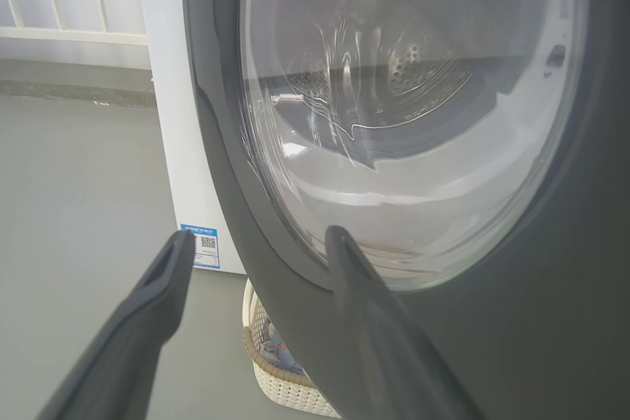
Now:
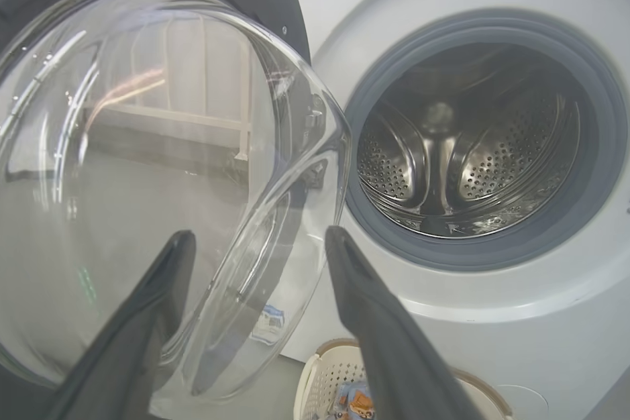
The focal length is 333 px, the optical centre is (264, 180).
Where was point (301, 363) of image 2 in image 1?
[243, 278]
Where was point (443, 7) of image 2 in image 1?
out of view
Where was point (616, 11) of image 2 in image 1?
out of view
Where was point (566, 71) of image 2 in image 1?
out of view
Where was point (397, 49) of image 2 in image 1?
out of view
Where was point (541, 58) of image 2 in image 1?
out of view
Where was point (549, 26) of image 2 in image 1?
out of view
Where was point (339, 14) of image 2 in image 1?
out of view
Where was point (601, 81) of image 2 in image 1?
out of view
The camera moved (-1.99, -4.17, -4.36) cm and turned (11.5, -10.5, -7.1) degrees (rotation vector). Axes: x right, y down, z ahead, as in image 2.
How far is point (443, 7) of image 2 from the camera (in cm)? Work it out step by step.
Same point in image 1: out of view, so can't triangulate
Depth ~ 34.6 cm
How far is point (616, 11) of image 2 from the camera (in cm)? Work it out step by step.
Same point in image 1: out of view, so can't triangulate
Depth ~ 29.8 cm
